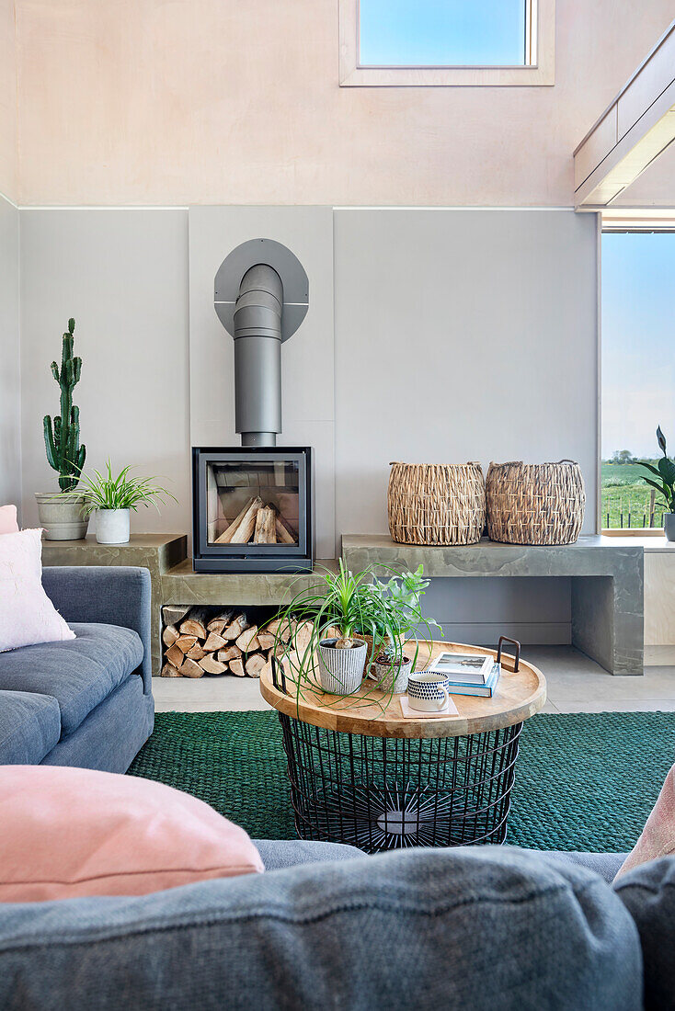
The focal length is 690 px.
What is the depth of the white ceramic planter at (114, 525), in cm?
348.6
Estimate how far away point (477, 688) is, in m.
1.799
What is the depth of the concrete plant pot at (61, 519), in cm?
364.8
